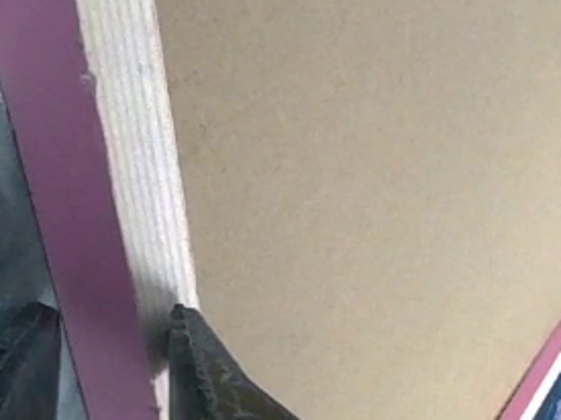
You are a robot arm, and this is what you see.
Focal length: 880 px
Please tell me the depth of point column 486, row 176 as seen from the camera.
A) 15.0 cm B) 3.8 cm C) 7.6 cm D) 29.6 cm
D)
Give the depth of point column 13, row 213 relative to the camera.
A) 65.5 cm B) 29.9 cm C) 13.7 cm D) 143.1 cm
C)
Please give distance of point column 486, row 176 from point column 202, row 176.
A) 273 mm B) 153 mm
B)
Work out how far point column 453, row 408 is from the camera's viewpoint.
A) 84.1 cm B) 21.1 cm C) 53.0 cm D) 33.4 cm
D)
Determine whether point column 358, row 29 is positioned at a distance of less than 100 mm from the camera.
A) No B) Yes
A)
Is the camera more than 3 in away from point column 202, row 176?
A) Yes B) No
A)
